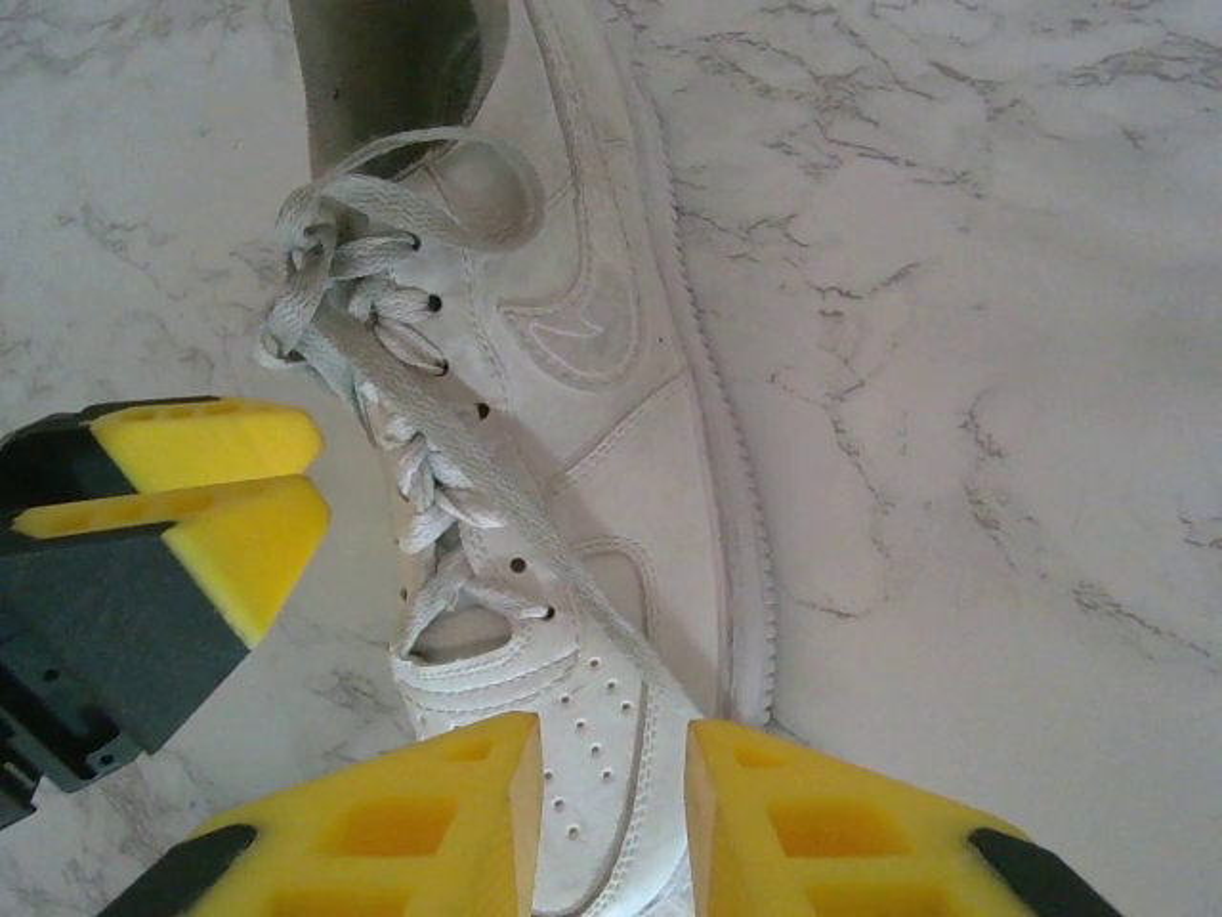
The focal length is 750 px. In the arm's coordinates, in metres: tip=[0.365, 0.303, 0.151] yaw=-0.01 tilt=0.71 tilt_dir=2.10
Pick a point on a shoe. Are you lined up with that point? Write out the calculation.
Shoe: at (485, 291)
Where the gripper would land if lowered straight down: (810, 659)
Offset right in the image ≈ -0.053 m
Offset up in the image ≈ 0.086 m
Image right, in the arm's axes = (cos(yaw), sin(yaw)) = (cos(-0.01), sin(-0.01)) = (1.000, -0.010)
Image up, in the arm's axes = (-sin(yaw), cos(yaw)) = (0.010, 1.000)
Move = offset right × image right + offset up × image up = -0.053 × (1.000, -0.010) + 0.086 × (0.010, 1.000) = (-0.052, 0.087) m
New position = tip + move = (0.365, 0.303) + (-0.052, 0.087) = (0.313, 0.390) m
Length of the move = √((-0.052)² + 0.087²) = 0.101 m
Lined up (within 0.02 m)? 0.101 ≥ 0.02, so no
